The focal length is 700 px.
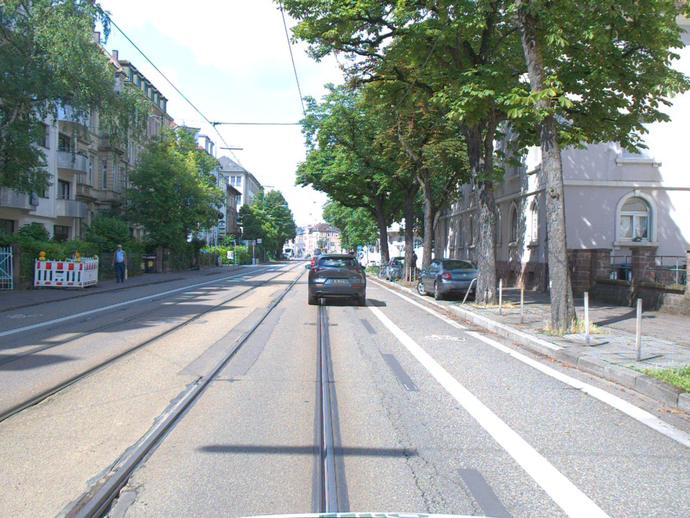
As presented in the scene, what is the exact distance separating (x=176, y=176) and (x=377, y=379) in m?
44.7

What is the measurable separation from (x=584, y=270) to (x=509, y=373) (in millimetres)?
15408

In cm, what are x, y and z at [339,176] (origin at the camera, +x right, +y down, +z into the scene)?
(-42, -552, 4886)

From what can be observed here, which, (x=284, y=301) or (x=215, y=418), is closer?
(x=215, y=418)

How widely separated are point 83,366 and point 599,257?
59.1 feet

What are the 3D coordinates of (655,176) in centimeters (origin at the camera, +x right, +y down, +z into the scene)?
(1184, -298, 2665)

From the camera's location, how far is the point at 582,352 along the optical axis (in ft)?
36.8

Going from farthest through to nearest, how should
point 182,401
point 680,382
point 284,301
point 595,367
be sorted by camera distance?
point 284,301, point 595,367, point 680,382, point 182,401

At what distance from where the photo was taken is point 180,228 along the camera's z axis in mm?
52542

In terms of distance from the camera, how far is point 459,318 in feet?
61.9

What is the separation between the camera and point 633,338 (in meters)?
12.6

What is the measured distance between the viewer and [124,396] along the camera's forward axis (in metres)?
7.49

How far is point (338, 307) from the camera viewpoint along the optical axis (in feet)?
68.7

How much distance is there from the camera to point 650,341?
12.3 m

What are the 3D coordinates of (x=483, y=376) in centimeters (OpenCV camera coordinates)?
(188, 152, 949)

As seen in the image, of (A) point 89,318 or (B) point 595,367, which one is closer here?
(B) point 595,367

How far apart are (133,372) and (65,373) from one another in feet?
2.73

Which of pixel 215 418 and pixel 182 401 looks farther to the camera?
pixel 182 401

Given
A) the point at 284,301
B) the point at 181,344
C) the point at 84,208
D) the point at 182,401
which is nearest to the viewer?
the point at 182,401

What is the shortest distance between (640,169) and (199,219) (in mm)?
33667

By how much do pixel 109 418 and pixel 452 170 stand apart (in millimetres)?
26574

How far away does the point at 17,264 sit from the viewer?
2490 centimetres

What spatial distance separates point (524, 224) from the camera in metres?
31.2
